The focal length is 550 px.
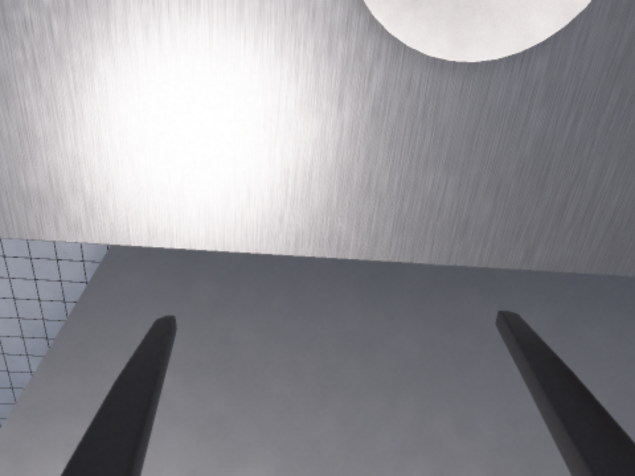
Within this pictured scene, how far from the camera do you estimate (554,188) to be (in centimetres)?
41.5

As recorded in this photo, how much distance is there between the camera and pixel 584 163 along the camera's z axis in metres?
0.406

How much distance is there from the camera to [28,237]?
0.424 m

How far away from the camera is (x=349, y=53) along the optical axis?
14.27 inches

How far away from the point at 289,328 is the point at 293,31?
0.492m

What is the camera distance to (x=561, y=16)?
0.339m

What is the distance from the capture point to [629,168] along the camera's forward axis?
409 millimetres

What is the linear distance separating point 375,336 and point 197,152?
0.460 m

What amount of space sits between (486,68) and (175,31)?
0.208 metres

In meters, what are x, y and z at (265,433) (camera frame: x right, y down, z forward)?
(-0.058, 0.218, 0.608)

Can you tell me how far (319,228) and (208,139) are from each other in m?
0.108

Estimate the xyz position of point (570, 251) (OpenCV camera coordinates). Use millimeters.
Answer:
(204, 11, 444)

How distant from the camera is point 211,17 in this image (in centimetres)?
34.9

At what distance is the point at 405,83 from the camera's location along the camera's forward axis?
37.3 cm

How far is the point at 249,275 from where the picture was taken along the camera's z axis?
87.7 centimetres

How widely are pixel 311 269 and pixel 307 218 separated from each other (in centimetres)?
49.2

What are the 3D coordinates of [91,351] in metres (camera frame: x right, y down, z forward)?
(-0.290, 0.145, 0.695)
